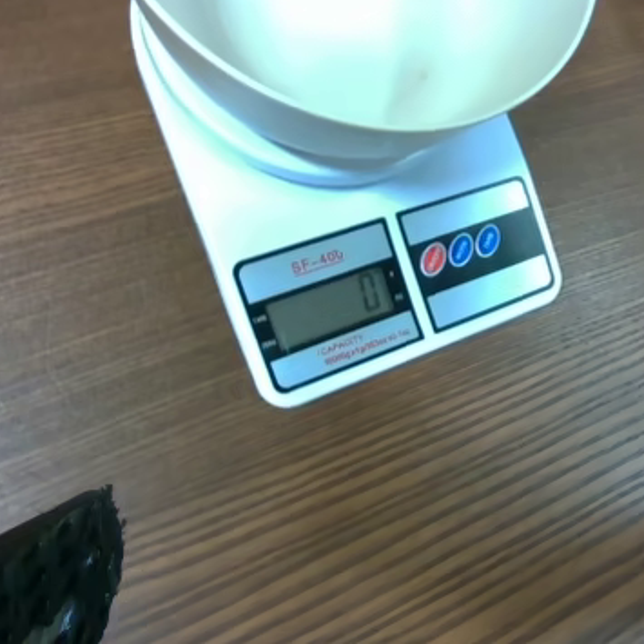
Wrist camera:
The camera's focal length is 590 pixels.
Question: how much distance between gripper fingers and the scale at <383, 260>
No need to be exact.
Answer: The gap is 0.17 m.

